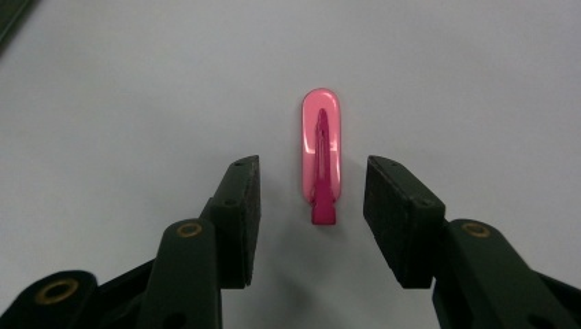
Input: Depth estimate for the spot at pixel (256, 277), please. A rough figure will do.
Output: 12 cm.
Input: Along the viewing direction, how far away is the spot at pixel (307, 73)? A rough figure will do.
Output: 12 cm.
Input: What's the z-distance of the spot at pixel (306, 73) from the camera? A rough figure will do.
Output: 12 cm.
Input: Depth estimate for the spot at pixel (435, 33), please. A rough figure will do.
Output: 12 cm.
Input: I'd like to know the distance between the spot at pixel (256, 277) and the spot at pixel (261, 34). A rough figure will do.
Output: 10 cm.
Input: The spot at pixel (274, 183) from the spot at pixel (435, 33), distance? A rough figure will do.
Output: 9 cm.
Input: What depth would a depth sensor at the camera report for the spot at pixel (295, 70)? A rough figure will do.
Output: 12 cm.
